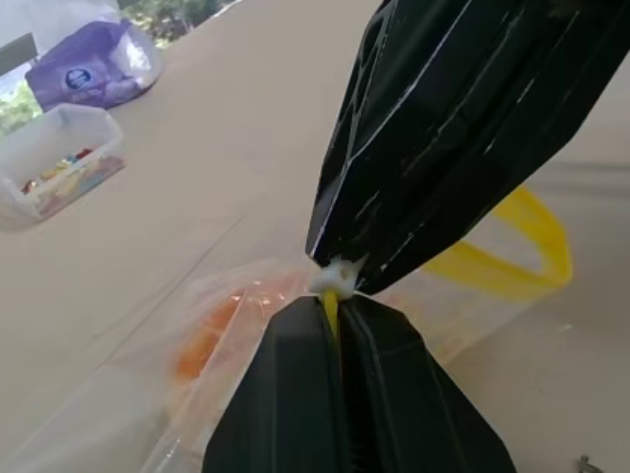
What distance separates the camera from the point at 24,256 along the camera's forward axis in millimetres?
375

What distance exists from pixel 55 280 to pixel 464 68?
310 millimetres

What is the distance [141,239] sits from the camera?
34.7 centimetres

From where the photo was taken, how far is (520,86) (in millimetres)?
85

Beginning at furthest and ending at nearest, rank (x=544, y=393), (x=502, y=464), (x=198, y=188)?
(x=198, y=188) > (x=544, y=393) > (x=502, y=464)

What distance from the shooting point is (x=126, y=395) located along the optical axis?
0.237 meters

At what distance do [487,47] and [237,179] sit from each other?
30.4cm

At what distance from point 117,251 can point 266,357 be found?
28.8 cm

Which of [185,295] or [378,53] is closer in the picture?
[378,53]

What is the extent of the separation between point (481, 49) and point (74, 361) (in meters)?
0.241

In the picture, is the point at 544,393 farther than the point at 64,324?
No

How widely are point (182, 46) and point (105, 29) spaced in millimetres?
133

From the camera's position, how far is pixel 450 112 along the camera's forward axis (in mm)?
84

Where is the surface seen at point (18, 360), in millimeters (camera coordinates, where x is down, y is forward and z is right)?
(61, 280, -146)

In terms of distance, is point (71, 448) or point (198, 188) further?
point (198, 188)

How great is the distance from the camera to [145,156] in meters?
0.450

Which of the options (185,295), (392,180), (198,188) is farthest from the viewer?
(198,188)

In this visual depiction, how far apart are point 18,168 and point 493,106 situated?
470mm

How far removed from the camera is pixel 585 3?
0.280ft

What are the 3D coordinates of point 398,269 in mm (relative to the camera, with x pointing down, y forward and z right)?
(5, 93, 13)

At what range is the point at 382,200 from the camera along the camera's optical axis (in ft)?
0.285

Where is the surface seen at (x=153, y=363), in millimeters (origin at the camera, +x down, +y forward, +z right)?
(55, 249, -69)

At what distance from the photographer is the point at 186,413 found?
8.62 inches
